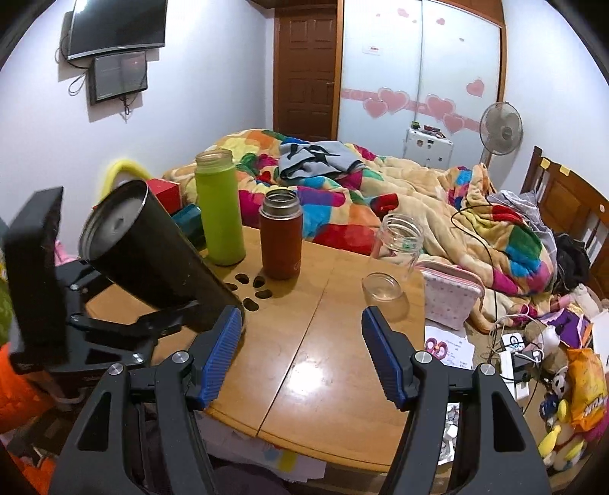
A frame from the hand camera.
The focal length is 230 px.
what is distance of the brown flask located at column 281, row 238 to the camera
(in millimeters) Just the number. 313
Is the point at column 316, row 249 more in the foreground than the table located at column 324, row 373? no
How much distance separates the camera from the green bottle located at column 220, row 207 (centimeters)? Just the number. 31.8
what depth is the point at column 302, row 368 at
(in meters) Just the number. 0.248
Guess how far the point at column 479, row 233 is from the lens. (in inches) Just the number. 24.0
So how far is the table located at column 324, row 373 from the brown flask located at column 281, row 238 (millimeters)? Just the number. 180
